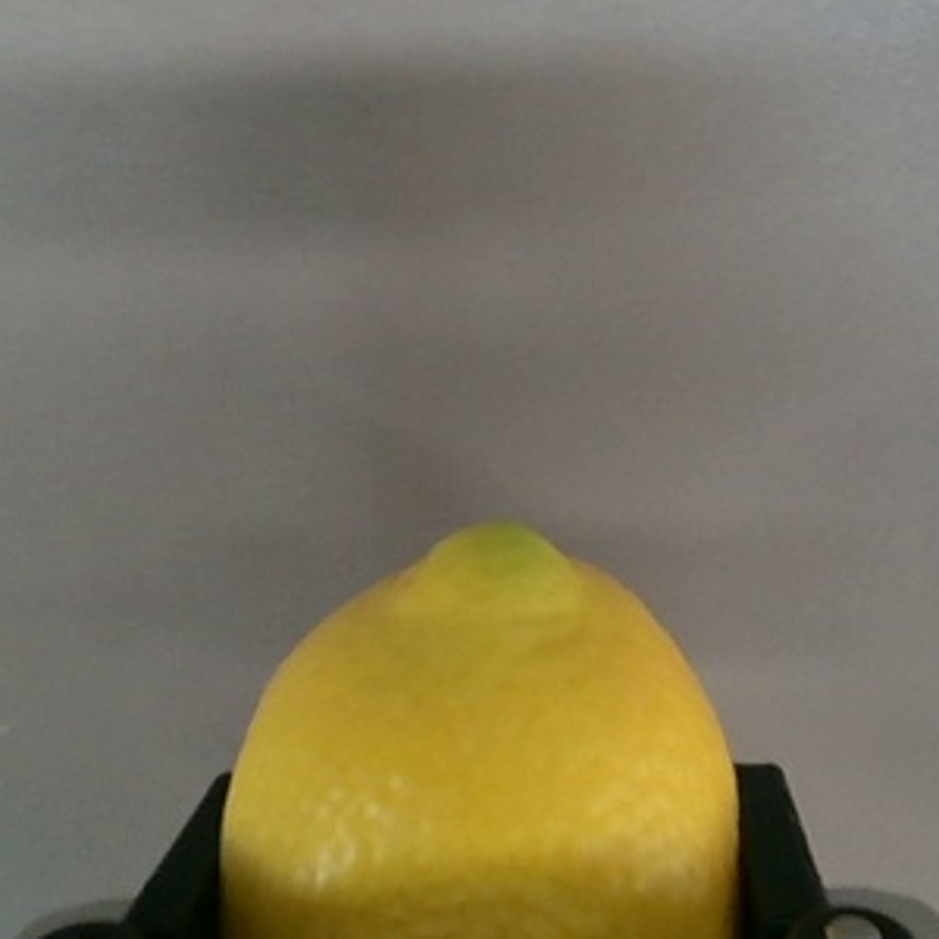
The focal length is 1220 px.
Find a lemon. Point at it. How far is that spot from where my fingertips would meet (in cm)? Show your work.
Where the fingertips would meet: pixel (497, 821), depth ≈ 16.4 cm
Lemon: pixel (483, 812), depth ≈ 12.7 cm
Ahead = object depth − fingertip depth = 12.7 − 16.4 = -3.7 cm
Right of the fingertips ≈ 0.1 cm
Down from the fingertips ≈ -1.5 cm
Total distance = √(ahead² + right² + down²) = √((-3.7)² + 0.1² + (-1.5)²) = 4.0 cm
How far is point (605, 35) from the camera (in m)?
0.22
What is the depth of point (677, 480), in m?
0.24
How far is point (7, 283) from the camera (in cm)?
24.3
